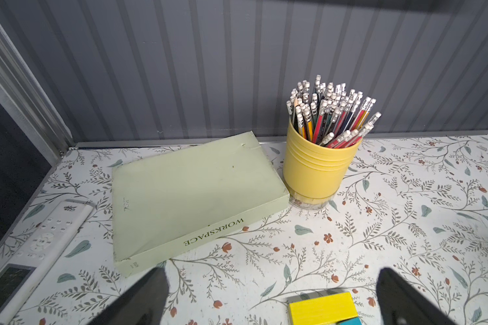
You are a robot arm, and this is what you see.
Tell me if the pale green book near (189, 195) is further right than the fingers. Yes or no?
no
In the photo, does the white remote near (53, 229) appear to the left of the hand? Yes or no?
yes
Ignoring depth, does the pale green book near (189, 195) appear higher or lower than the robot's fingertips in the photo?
higher
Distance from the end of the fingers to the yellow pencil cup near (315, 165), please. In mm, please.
245 mm
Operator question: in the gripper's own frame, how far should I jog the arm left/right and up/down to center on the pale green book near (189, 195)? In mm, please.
left: 136 mm, then down: 138 mm
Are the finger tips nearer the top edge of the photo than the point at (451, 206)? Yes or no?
no
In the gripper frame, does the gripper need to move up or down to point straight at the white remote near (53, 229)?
down
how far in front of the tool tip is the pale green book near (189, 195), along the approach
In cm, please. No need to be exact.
24 cm
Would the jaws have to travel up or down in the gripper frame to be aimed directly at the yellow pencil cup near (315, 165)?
down
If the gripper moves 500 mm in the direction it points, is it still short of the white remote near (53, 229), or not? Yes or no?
no
